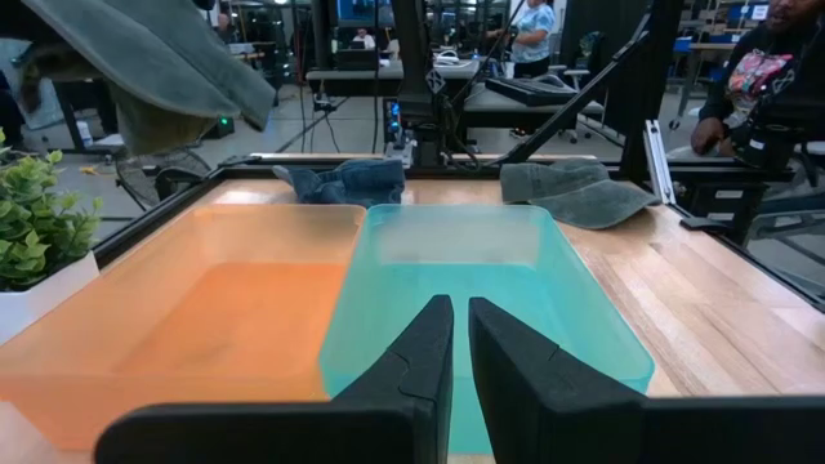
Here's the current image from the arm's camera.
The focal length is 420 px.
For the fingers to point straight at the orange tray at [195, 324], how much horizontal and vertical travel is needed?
Correction is 211 millimeters to the left and 147 millimeters down.
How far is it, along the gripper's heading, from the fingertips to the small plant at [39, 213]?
About 193 millimeters.
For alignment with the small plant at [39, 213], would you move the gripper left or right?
The answer is left.
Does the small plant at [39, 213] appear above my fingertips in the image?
Yes.
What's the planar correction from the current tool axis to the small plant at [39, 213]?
To line the gripper up with the small plant at [39, 213] in its own frame, it should move 287 millimeters to the left and 32 millimeters down.
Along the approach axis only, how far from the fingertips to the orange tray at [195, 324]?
Roughly 229 millimeters.
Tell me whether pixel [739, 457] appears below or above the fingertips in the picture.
In the picture, pixel [739, 457] is below the fingertips.
